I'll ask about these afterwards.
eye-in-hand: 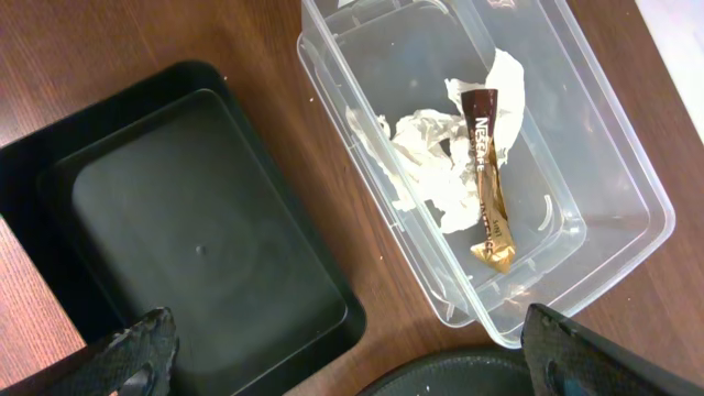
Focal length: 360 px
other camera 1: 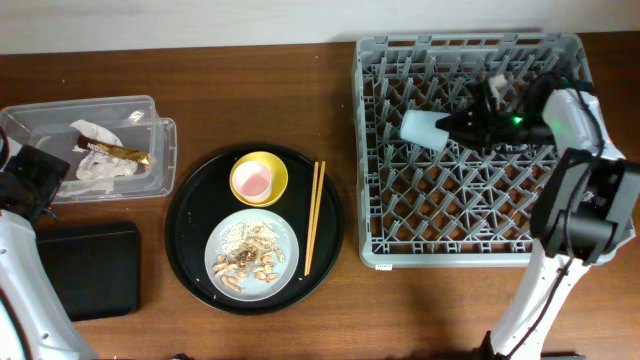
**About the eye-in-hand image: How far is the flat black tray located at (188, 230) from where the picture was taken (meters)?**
0.313

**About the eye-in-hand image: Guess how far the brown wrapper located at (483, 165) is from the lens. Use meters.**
0.329

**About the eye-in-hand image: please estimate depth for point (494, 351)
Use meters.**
0.353

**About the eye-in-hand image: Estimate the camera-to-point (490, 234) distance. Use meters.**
0.333

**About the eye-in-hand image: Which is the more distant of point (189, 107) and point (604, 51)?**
point (604, 51)

